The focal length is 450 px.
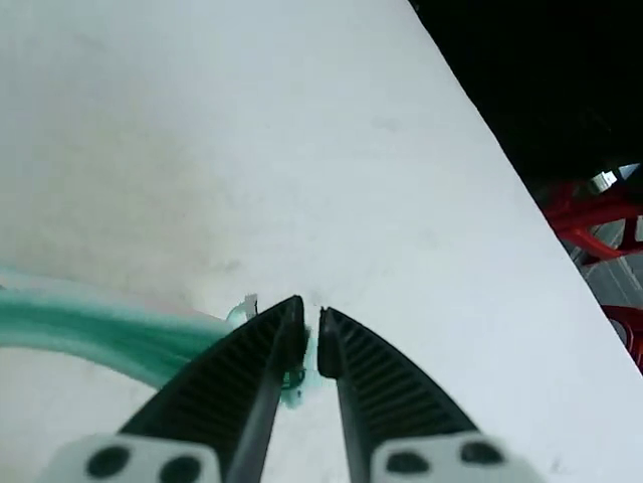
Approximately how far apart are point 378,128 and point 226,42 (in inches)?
5.70

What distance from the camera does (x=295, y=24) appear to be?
38.7 cm

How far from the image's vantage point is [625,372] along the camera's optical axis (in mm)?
498

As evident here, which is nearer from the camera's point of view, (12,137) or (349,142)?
(12,137)

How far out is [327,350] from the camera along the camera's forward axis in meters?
0.125

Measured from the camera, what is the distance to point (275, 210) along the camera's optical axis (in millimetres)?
359

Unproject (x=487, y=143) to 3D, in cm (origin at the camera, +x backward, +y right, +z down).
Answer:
(-45.7, 15.6, -9.9)

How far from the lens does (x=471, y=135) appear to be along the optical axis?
44.9 centimetres

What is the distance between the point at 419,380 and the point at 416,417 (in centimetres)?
1.3

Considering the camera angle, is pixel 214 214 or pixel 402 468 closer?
pixel 402 468

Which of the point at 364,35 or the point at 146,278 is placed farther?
the point at 364,35

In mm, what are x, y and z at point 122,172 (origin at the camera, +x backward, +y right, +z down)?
(-316, -147, -48)

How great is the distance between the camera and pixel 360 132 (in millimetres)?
400

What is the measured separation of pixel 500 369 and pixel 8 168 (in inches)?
16.74

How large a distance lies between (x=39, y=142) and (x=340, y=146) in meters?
0.219

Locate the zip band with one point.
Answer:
(101, 326)

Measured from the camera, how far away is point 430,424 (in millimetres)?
87

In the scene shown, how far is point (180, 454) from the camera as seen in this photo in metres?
0.075
